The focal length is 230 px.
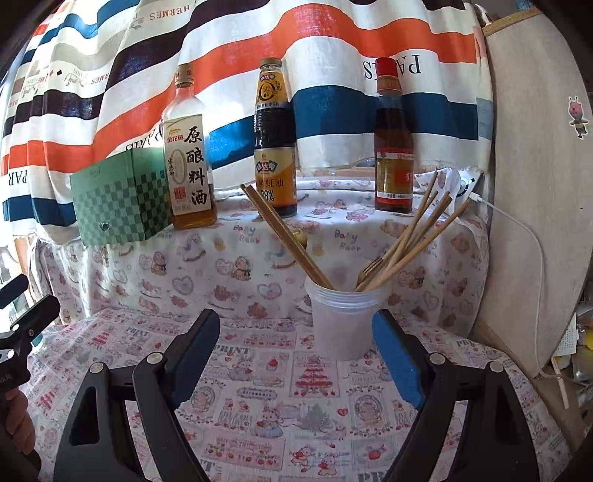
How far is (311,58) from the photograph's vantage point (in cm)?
20.4

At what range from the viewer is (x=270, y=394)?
207 millimetres

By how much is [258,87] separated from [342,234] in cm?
24.1

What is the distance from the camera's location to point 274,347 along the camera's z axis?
0.28m

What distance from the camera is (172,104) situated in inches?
9.57

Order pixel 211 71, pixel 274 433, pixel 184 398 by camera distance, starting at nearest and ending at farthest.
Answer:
1. pixel 184 398
2. pixel 274 433
3. pixel 211 71

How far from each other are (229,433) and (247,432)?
0.056 feet

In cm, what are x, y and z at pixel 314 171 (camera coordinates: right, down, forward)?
(2.1, -9.7, 26.7)

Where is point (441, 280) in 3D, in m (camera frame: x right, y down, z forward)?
(0.215, 0.045, 0.286)

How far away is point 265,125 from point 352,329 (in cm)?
27.6

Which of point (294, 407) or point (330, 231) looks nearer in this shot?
point (294, 407)

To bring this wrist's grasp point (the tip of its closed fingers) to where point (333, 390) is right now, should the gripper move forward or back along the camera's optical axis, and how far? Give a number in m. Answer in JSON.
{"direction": "forward", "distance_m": 0.079}

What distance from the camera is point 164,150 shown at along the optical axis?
0.26 meters

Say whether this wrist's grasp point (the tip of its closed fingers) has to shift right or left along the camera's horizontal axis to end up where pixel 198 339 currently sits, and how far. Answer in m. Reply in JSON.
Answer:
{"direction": "left", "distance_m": 0.043}

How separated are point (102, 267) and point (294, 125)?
40.9 centimetres

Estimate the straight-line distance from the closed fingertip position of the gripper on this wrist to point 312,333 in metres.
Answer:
0.19

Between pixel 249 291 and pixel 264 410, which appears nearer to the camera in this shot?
pixel 264 410

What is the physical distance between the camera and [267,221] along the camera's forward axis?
19.9 centimetres

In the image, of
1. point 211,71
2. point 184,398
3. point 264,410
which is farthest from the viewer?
point 211,71

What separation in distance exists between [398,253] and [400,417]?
0.17 metres

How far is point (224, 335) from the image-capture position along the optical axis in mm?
302

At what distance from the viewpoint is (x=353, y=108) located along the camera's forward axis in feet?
0.81

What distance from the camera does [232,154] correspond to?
0.33 meters

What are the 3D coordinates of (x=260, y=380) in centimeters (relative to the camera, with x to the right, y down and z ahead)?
(-4.1, 14.8, 22.6)

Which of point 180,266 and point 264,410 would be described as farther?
point 180,266

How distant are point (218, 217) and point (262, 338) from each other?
20.0cm

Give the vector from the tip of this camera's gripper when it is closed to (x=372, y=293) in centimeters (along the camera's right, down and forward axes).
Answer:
(7.3, 0.6, 8.1)
